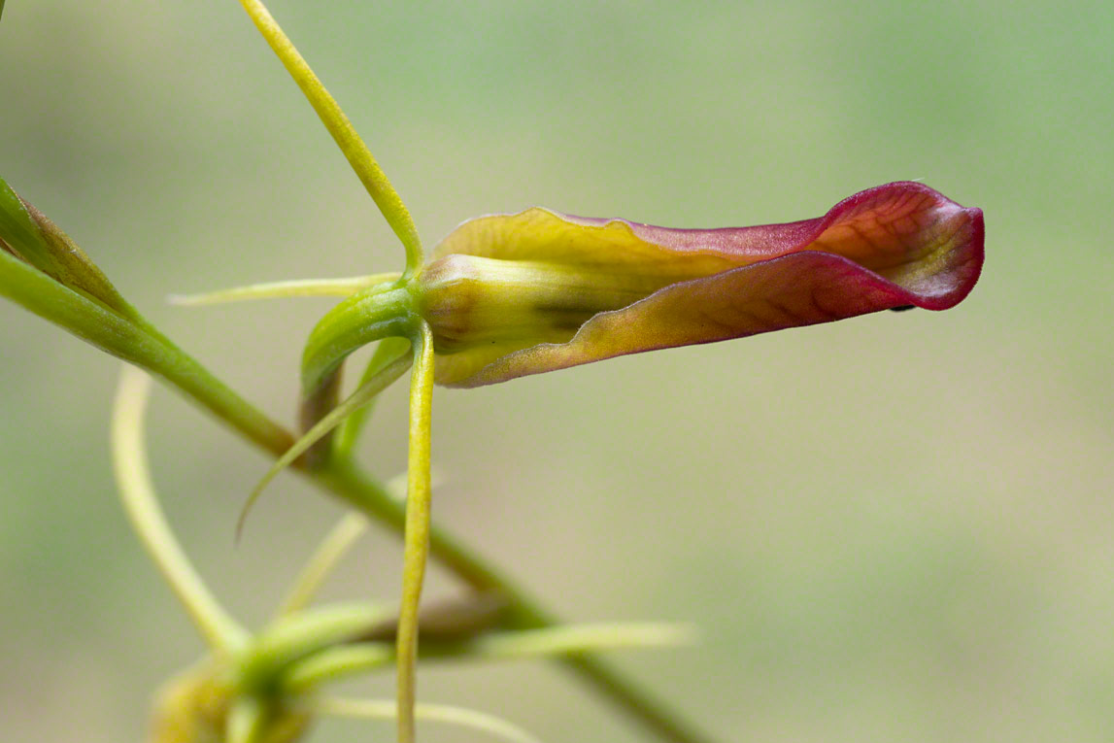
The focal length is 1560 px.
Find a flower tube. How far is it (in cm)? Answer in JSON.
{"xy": [681, 278], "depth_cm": 8.8}
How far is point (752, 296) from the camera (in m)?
0.084
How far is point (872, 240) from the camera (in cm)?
8.5
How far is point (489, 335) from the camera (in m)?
0.088
